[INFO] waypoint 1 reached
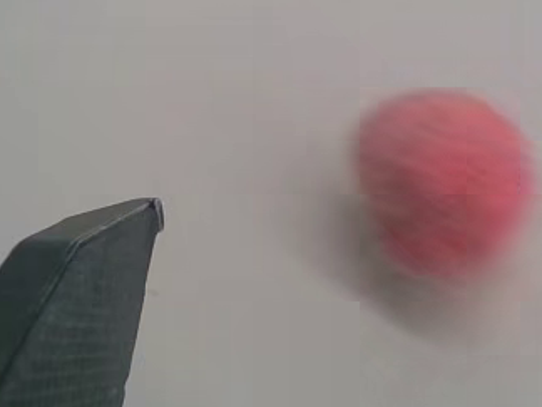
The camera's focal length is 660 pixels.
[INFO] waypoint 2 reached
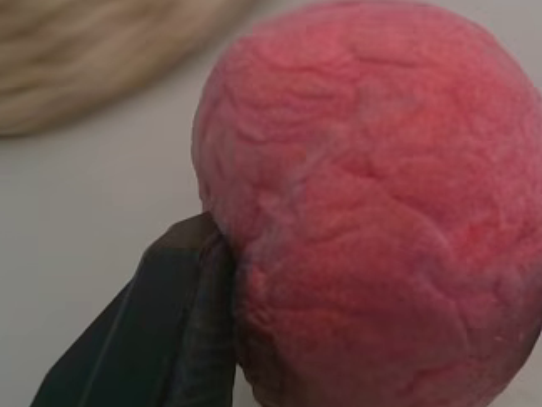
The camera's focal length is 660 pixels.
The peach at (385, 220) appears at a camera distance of 71 mm.
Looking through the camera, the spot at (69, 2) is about 194 mm away.
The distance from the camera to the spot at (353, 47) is 79 mm.
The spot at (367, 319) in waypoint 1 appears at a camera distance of 205 mm.
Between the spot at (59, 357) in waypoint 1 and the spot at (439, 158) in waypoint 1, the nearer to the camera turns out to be the spot at (59, 357) in waypoint 1.
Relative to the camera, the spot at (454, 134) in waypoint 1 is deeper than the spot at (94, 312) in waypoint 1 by 109 mm.
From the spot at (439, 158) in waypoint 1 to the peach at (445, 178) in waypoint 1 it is 6 mm.
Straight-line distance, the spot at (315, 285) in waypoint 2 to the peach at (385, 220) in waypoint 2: 10 mm.
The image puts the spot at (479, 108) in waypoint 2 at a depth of 74 mm.
